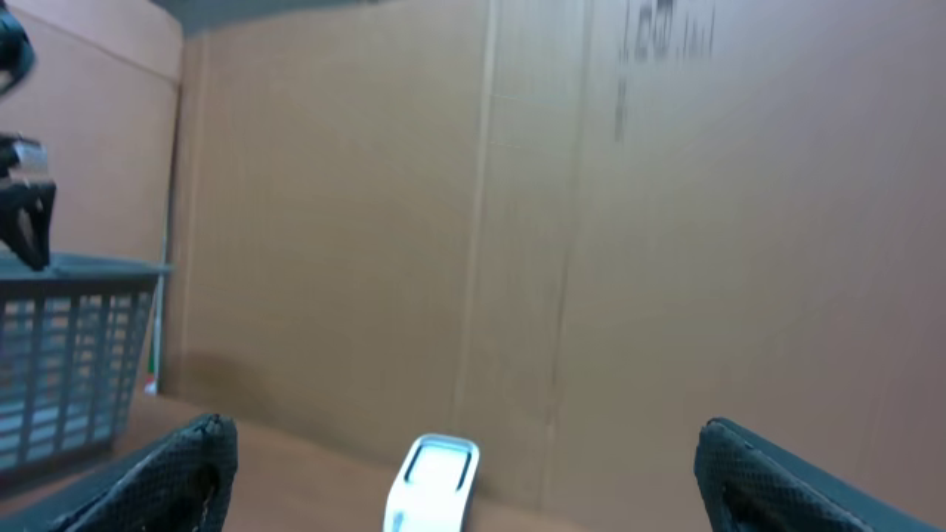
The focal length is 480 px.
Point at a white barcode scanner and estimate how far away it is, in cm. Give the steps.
Pixel: (432, 489)
Edges: (395, 479), (470, 494)
Span in pixels = √((470 − 395)² + (494 − 479)²) = 76 px
True span ≈ 9.2 cm
Distance = focal length × true span / span in pixels = 480 × 9.2 / 76 = 58.1 cm
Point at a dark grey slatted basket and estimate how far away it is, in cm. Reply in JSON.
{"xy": [77, 305], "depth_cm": 59.0}
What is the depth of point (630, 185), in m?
0.612
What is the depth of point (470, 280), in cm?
70.7
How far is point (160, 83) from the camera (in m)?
1.009
